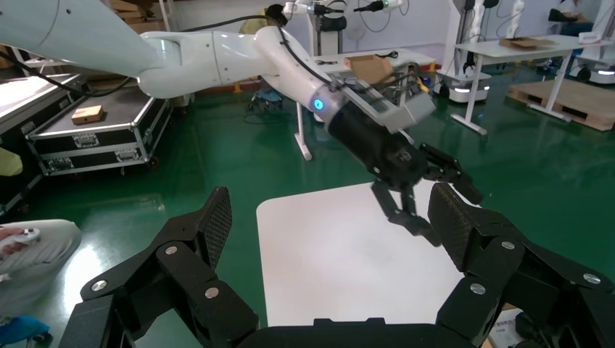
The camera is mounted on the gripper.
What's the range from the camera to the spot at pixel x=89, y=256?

158.8 centimeters

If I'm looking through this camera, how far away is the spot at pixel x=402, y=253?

70.0 centimeters

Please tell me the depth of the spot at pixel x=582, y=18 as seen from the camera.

324.4 centimeters

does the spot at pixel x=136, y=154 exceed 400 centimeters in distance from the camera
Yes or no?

no

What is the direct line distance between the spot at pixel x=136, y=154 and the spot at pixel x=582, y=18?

438.3 centimeters

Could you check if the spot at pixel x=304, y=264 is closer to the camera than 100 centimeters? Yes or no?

yes

